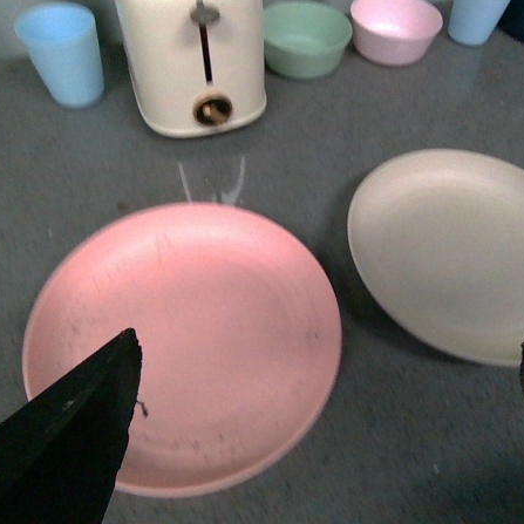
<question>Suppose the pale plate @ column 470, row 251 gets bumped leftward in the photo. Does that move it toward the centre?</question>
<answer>yes</answer>
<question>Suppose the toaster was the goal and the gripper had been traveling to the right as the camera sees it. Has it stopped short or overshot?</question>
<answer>overshot</answer>
